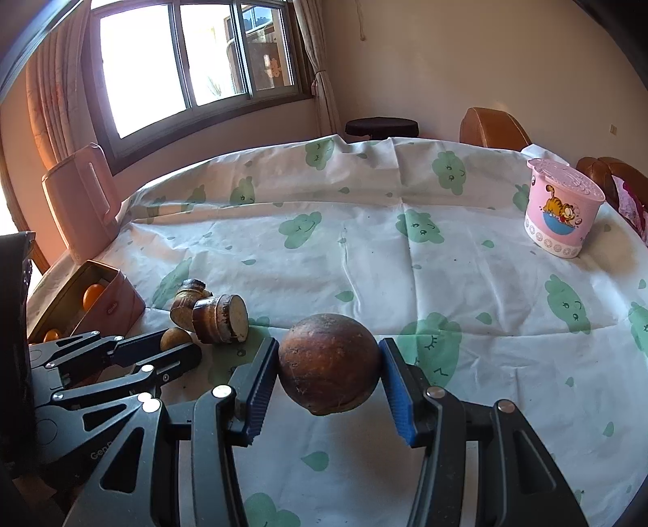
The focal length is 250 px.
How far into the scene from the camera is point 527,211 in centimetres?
21.2

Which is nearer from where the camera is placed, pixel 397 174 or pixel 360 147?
pixel 397 174

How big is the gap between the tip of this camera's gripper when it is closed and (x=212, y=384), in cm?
8.4

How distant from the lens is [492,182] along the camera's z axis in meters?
0.252

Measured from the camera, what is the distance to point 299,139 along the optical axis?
1.850m

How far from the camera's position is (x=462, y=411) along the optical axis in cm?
6.1

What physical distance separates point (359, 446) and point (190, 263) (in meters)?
0.235

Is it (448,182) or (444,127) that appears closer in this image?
(448,182)

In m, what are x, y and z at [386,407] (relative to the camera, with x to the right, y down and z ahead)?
(0.032, 0.069, 0.119)

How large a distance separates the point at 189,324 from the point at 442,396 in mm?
167

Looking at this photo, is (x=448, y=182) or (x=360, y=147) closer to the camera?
(x=448, y=182)

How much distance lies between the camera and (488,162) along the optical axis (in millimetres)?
254

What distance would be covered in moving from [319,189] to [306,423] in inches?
10.39

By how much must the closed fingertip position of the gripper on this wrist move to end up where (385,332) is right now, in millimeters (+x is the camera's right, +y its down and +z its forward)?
(37, -2, 26)

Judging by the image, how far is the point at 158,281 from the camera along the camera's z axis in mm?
231

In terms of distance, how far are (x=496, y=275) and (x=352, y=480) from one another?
0.186 meters

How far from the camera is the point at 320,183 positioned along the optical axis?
0.988 feet

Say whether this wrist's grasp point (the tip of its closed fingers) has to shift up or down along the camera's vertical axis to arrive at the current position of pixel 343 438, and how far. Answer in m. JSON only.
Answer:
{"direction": "down", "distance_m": 0.047}

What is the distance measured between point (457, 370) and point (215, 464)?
0.439 ft

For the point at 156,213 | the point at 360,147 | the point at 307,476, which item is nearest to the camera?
the point at 307,476

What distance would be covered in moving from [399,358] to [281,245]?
18.0 cm

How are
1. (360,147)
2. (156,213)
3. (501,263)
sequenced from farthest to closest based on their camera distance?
(156,213) → (360,147) → (501,263)

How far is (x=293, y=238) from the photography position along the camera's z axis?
24.9cm

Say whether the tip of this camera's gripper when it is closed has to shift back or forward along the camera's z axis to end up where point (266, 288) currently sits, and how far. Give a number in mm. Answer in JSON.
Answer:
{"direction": "forward", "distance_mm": 71}

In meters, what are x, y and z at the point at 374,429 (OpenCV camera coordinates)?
(0.025, 0.078, 0.112)

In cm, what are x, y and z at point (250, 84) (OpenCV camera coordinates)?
(-54.2, -138.6, 130.0)

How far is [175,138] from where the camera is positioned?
3.253 ft
